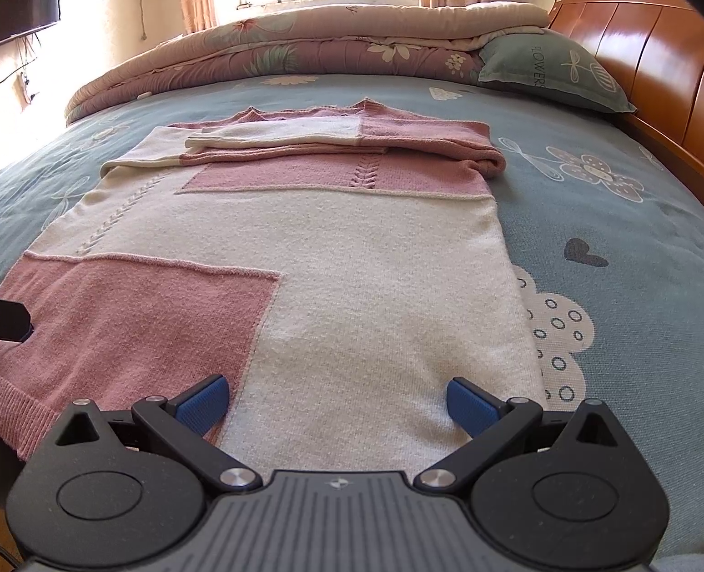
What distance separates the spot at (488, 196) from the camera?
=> 24.4 cm
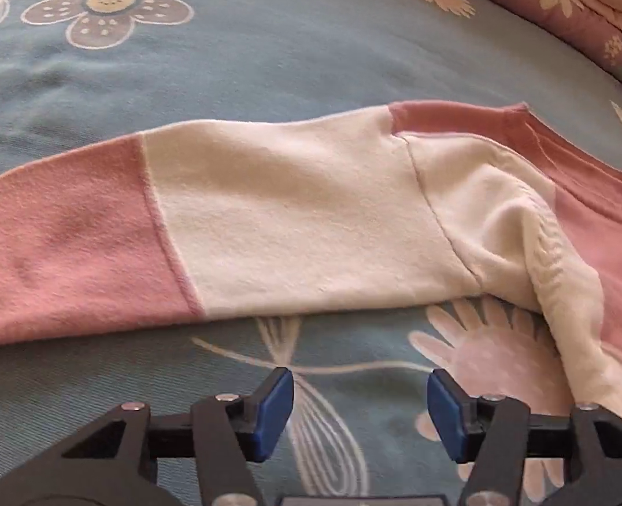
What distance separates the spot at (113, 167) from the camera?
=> 22.3 cm
